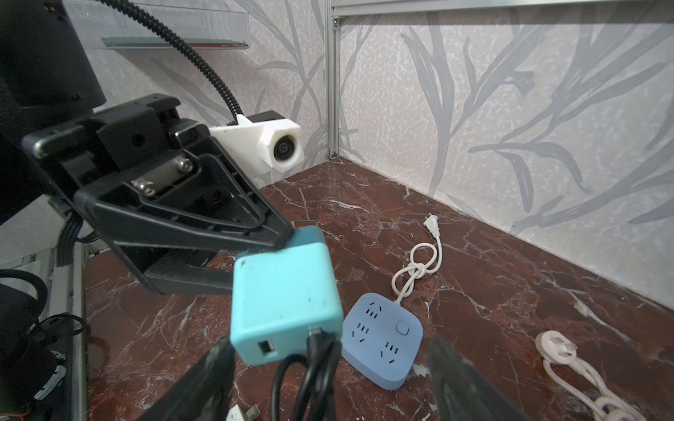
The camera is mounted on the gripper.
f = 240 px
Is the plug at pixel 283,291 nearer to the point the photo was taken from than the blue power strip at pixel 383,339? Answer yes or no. yes
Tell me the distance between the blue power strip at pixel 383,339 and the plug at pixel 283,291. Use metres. roughly 0.275 metres
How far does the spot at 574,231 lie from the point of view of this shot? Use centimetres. roughly 46.0 centimetres
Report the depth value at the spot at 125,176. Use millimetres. roughly 108 millimetres
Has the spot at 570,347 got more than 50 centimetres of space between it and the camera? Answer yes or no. no
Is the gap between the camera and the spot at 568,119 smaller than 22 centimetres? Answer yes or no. no
